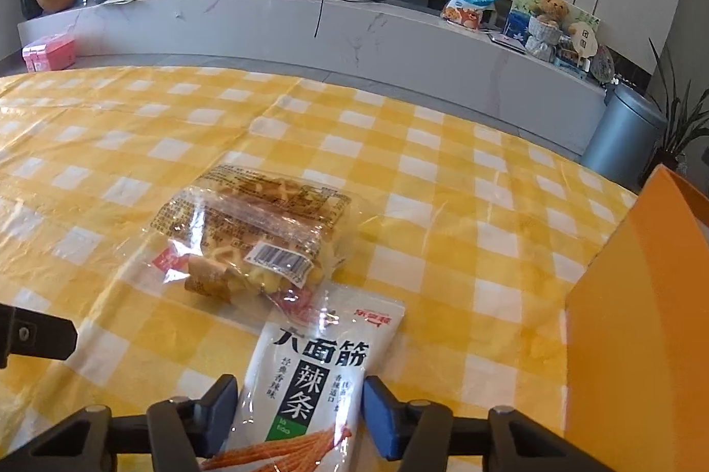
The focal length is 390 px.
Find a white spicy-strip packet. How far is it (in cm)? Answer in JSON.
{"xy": [294, 428], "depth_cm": 13.3}
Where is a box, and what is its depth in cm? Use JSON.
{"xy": [48, 54], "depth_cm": 134.5}
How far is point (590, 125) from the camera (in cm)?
109.0
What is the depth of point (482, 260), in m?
0.225
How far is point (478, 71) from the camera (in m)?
1.161
